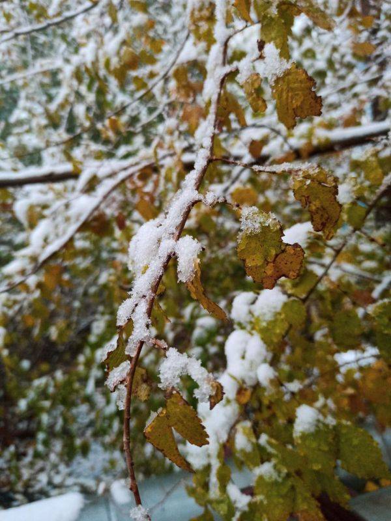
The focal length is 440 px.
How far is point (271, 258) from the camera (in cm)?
23.2
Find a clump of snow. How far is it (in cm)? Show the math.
Location: (244, 355)
Endpoints: (242, 329), (247, 385)
Size in pixels = sqrt((247 - 242)**2 + (385 - 329)**2) = 56 px
Actual size ~ 5.4 cm
Depth = focal length * actual size / size in pixels = 440 * 5.4 / 56 = 42.4 cm
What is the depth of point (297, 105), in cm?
26.2
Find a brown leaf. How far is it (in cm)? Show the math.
Location: (318, 198)
Endpoints: (308, 170), (332, 236)
Size in pixels = sqrt((332 - 308)**2 + (236 - 170)**2) = 70 px
Actual size ~ 3.9 cm
Depth = focal length * actual size / size in pixels = 440 * 3.9 / 70 = 24.5 cm
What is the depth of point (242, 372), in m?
0.41
